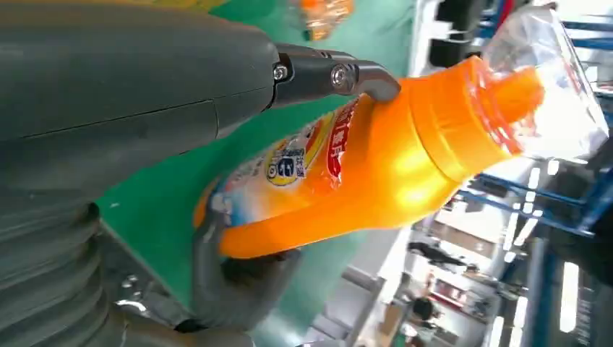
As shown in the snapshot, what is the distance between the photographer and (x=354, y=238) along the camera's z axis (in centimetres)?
90.7

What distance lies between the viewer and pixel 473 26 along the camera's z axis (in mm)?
835

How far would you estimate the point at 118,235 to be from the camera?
0.883 feet
